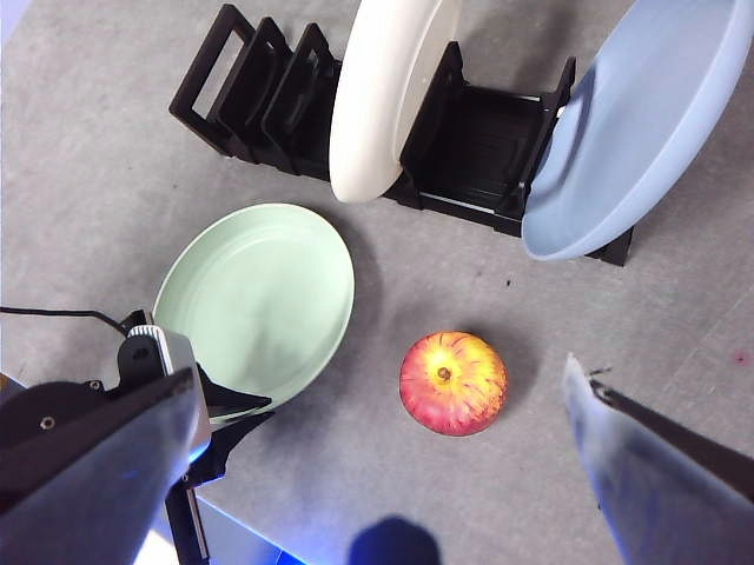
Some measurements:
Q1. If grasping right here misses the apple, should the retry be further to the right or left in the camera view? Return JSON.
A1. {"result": "right"}

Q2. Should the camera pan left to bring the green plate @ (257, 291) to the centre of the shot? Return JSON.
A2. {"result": "yes"}

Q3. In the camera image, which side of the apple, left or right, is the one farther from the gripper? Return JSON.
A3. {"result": "right"}

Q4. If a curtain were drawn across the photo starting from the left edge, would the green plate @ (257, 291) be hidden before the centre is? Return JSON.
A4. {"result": "yes"}

